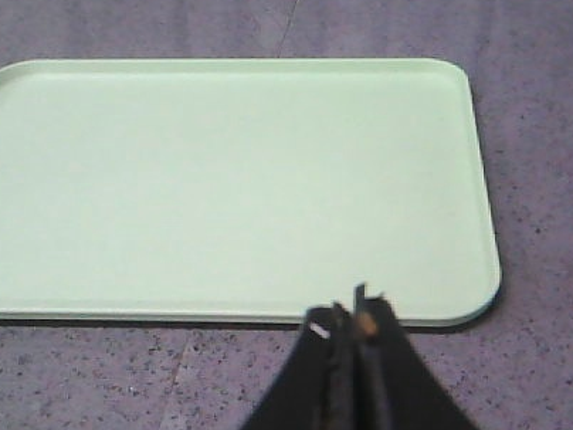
how far to the green tray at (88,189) from the fingertips
(in centimeters) Answer: 37.2cm
